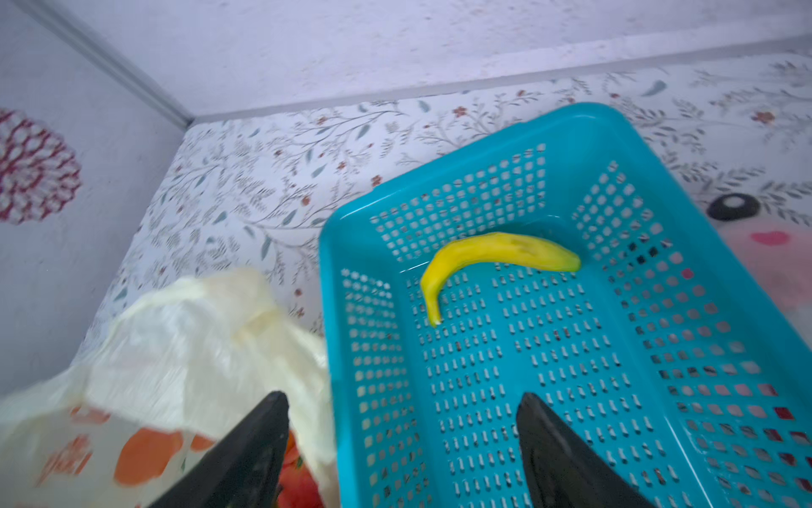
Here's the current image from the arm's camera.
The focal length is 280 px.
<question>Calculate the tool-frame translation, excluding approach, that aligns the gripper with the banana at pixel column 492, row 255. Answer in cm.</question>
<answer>Right 9 centimetres, down 5 centimetres</answer>
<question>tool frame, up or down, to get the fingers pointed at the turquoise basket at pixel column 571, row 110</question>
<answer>Up</answer>
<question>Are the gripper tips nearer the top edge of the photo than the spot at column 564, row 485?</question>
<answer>Yes</answer>
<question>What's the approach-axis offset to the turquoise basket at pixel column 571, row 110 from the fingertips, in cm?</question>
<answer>18 centimetres</answer>
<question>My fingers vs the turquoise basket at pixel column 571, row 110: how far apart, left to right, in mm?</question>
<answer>Right 136 millimetres</answer>
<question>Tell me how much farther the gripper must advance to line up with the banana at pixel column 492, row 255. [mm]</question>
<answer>185 millimetres</answer>
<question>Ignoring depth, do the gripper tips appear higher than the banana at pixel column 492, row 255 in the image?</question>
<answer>No</answer>
